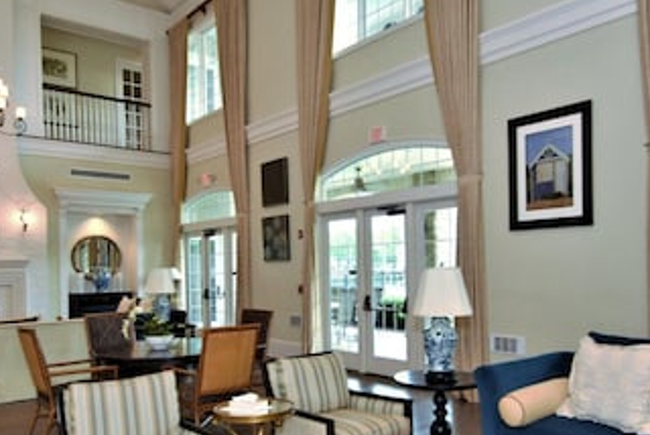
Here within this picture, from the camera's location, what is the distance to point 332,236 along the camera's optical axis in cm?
790

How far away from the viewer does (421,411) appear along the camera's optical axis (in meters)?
5.33

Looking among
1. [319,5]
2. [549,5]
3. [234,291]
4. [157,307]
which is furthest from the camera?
[234,291]

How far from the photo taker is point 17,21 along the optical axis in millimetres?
10675

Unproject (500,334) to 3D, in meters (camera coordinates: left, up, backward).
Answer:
(-1.71, -1.13, -5.50)

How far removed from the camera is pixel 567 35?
5015 mm

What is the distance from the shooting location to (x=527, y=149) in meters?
5.30

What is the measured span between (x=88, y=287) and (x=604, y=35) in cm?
1013

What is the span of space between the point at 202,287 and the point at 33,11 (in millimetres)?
5584

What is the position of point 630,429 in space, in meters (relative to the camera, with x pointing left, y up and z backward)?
(-1.66, -1.15, -2.99)

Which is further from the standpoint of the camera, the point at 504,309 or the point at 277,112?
the point at 277,112

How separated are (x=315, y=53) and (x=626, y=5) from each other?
4225 millimetres

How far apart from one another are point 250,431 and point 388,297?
2.77m

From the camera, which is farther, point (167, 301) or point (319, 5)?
point (319, 5)

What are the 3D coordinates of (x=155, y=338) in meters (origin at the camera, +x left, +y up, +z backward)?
(1.59, -1.16, -5.77)

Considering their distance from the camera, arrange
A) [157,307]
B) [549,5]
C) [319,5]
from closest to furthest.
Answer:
[549,5], [157,307], [319,5]

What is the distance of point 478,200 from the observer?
5694mm

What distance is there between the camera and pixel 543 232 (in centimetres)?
515

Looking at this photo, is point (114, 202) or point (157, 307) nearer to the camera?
point (157, 307)

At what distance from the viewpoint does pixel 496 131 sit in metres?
5.60

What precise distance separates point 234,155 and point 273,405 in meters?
6.55

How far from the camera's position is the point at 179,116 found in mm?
11439

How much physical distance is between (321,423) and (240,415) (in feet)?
1.50
